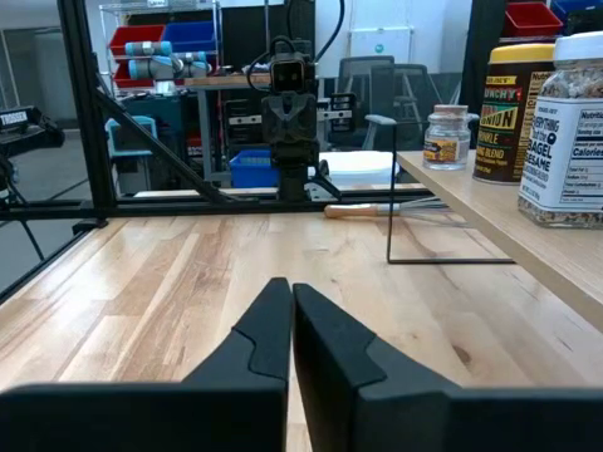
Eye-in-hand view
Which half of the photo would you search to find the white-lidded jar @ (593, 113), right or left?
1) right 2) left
1) right
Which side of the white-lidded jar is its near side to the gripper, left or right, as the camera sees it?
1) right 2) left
2) left
